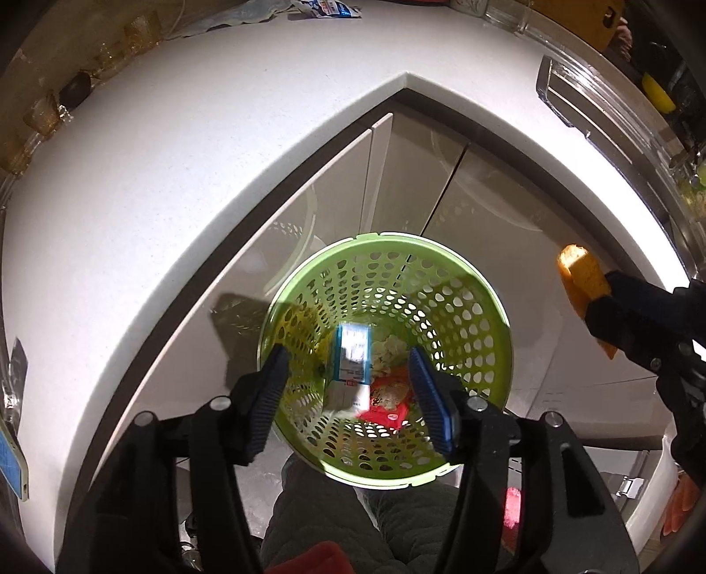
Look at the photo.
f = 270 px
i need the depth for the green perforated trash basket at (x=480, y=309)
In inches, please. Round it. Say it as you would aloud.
Eleven inches

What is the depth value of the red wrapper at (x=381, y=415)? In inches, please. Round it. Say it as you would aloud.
Sixteen inches

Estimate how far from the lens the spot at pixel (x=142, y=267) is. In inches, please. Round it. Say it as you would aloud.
Four inches

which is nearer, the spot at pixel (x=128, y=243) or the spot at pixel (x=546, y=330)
The spot at pixel (x=128, y=243)

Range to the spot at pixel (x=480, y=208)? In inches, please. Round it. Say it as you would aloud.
Ten inches

